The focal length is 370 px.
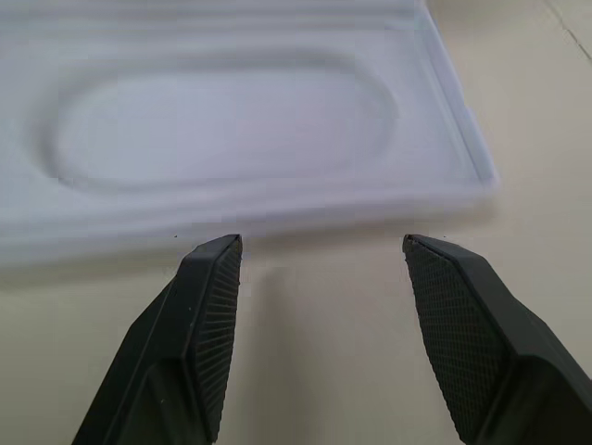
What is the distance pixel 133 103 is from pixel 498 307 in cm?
14.2

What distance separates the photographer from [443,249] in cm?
8.1

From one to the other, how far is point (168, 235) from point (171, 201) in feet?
0.043

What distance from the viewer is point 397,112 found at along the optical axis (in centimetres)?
15.4

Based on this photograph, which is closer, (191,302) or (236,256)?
(191,302)

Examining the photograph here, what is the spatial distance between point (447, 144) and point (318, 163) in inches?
2.16

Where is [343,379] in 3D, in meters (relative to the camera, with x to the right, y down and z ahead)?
(0.013, 0.044, 0.103)

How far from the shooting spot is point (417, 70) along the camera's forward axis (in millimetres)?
164

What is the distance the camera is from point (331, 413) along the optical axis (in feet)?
0.322

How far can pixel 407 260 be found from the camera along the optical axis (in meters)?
0.097

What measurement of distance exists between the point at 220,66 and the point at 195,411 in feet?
0.447

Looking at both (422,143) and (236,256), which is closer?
(236,256)

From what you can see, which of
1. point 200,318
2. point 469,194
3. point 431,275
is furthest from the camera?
point 469,194

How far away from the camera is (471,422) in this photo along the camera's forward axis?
66 millimetres

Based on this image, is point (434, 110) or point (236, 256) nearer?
point (236, 256)

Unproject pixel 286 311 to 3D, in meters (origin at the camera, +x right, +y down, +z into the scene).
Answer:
(-0.003, 0.028, 0.114)

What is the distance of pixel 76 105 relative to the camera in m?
0.140

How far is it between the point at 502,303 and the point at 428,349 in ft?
0.083

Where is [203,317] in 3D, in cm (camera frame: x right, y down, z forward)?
(-1.6, 1.6, 6.3)

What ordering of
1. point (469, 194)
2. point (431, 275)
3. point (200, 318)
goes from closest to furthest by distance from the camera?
point (200, 318) < point (431, 275) < point (469, 194)

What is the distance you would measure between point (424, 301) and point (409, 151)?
78 mm

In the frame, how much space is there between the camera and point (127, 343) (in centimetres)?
6.0

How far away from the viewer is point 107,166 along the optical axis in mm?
130
